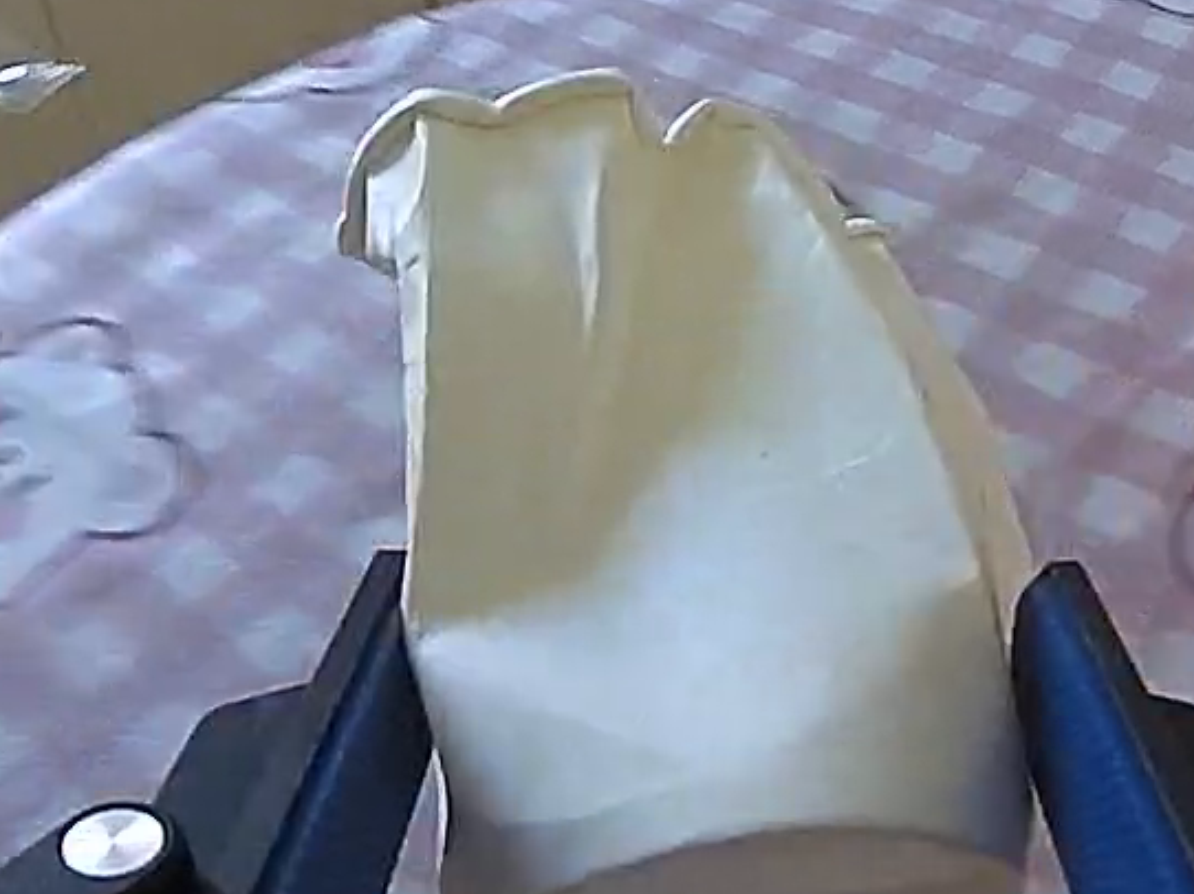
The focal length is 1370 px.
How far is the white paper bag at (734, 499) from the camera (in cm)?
12.6
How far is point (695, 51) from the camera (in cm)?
33.4
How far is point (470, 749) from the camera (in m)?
0.104
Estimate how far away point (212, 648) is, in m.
0.201
